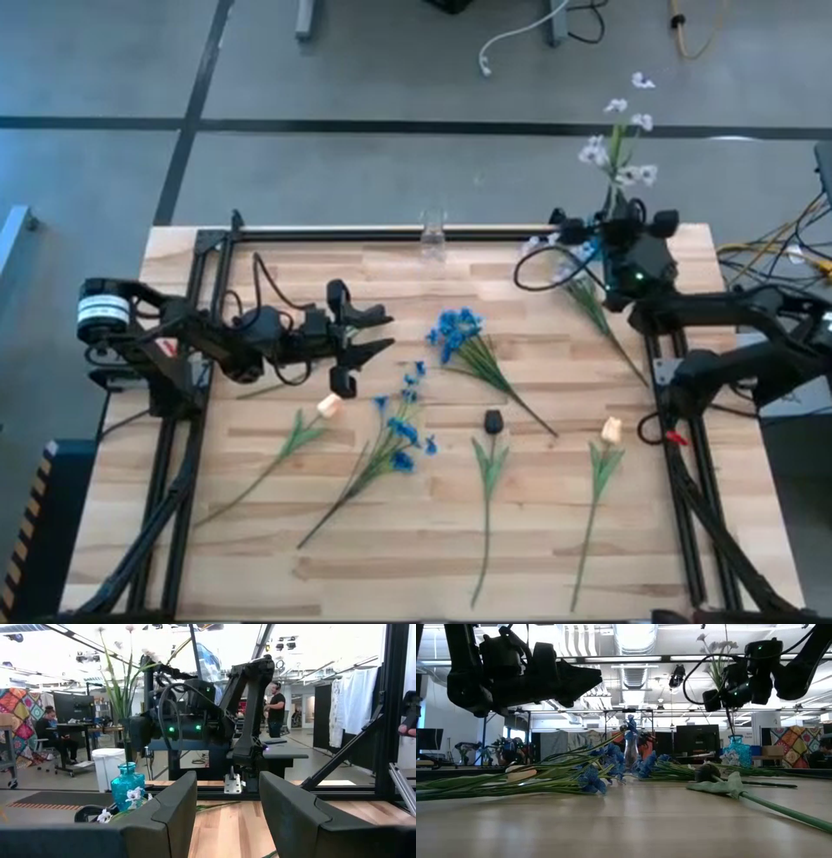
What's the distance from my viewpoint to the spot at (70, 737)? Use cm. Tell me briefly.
Close to 403.5 cm.

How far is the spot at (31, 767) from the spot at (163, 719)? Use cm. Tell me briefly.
Looks like 549.7 cm.

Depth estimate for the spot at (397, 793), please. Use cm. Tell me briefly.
About 55.8 cm.

